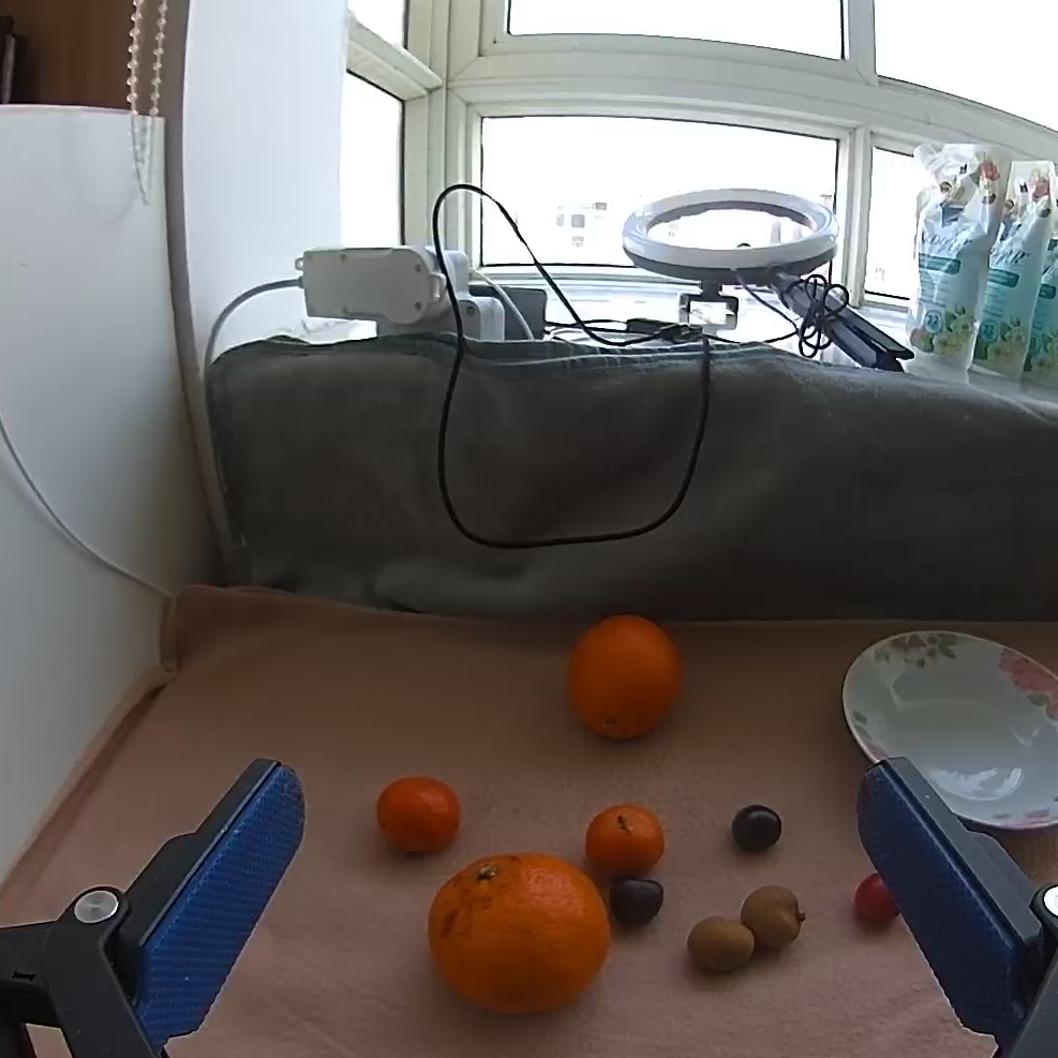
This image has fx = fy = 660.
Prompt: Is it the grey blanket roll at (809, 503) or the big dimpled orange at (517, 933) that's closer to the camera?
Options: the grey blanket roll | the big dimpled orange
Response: the big dimpled orange

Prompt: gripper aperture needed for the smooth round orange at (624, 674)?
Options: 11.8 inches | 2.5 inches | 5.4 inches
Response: 2.5 inches

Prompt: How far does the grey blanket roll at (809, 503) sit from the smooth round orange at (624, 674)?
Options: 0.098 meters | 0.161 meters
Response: 0.161 meters

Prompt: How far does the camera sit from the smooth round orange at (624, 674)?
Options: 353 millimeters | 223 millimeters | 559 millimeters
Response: 353 millimeters

